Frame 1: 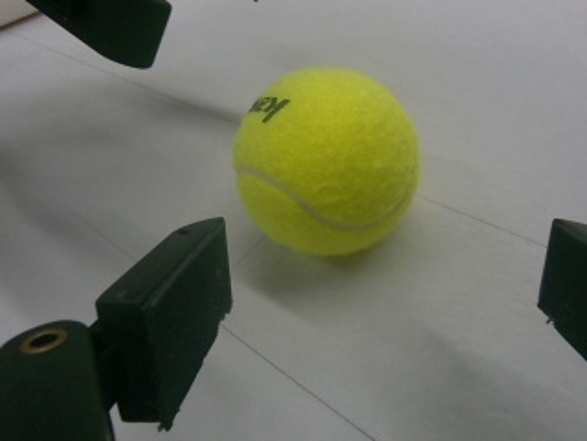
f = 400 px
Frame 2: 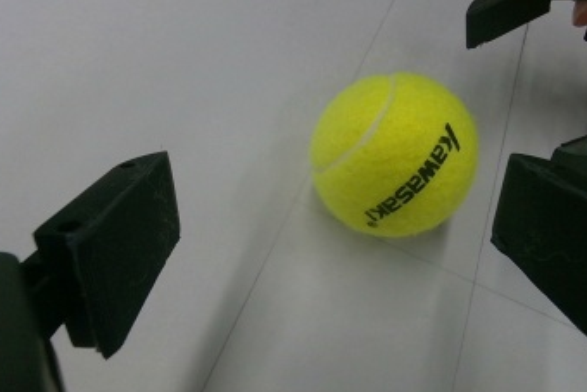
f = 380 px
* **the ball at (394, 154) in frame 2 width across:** 61 millimeters
